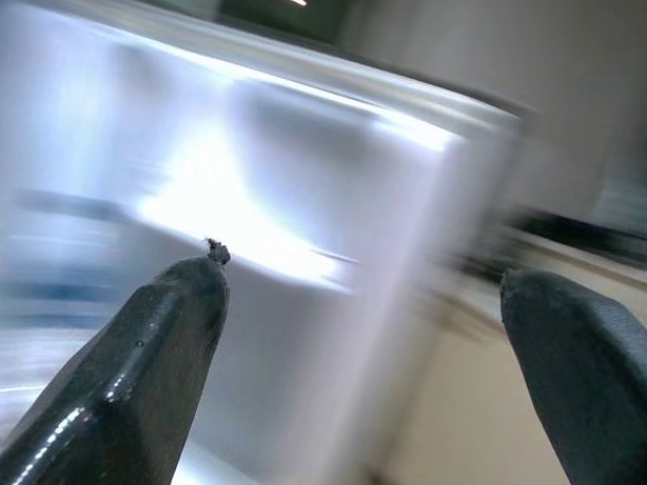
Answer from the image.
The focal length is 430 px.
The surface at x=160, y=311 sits 6.9 cm from the camera.
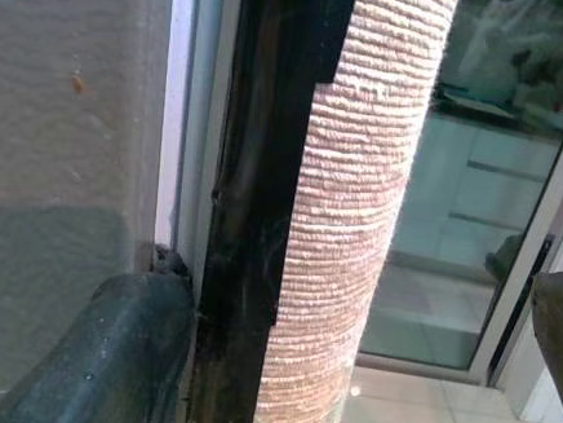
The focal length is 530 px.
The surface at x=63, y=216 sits 9.0 cm from the camera.
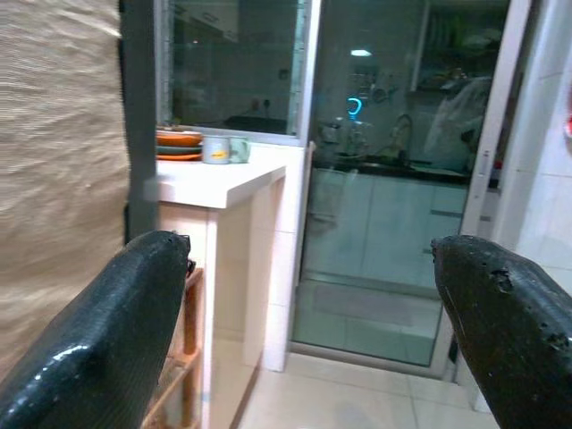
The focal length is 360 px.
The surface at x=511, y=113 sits 106.3 cm from the camera.
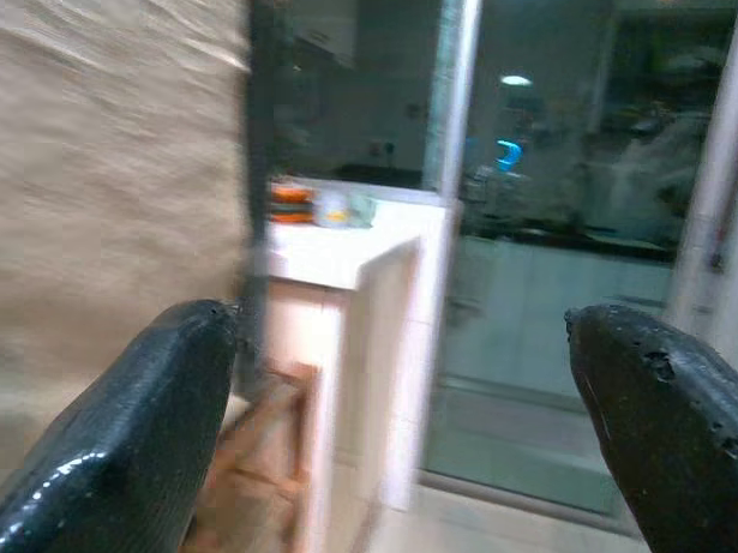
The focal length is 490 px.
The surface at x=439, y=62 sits 108.3 cm from the camera.
